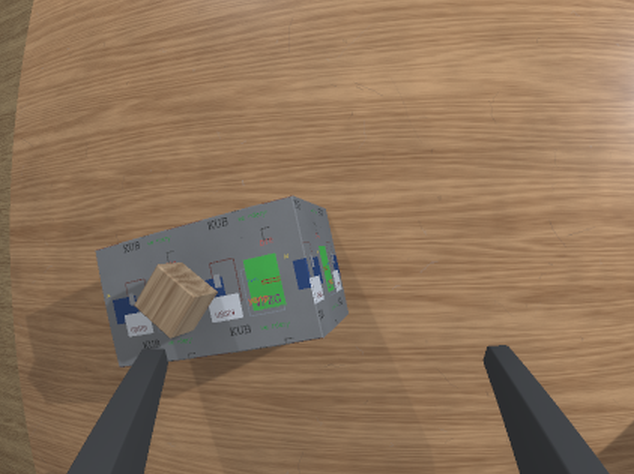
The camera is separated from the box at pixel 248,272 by 0.273 meters.
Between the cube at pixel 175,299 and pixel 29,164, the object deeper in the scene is pixel 29,164.
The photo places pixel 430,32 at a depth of 0.348 meters.
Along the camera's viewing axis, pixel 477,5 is 0.339 meters out.
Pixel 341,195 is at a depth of 0.363 meters.
